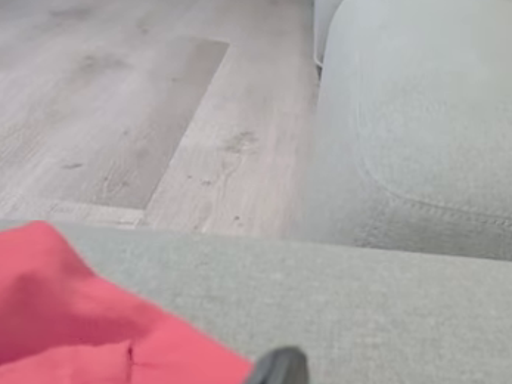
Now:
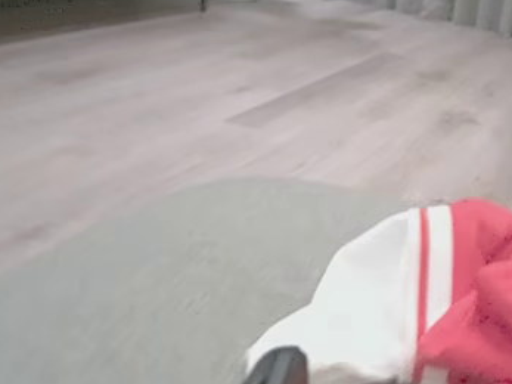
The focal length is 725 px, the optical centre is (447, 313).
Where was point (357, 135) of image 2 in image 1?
out of view
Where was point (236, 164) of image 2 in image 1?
out of view
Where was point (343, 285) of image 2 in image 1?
out of view
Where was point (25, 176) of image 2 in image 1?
out of view
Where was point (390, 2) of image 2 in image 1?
out of view
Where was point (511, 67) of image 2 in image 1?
out of view
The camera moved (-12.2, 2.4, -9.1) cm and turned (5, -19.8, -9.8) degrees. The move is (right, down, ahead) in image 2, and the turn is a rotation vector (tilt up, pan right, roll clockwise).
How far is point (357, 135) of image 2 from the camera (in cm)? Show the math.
Same point in image 1: out of view, so can't triangulate
Estimated depth ≈ 174.4 cm
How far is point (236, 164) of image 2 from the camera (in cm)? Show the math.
Same point in image 1: out of view, so can't triangulate
Estimated depth ≈ 146.2 cm
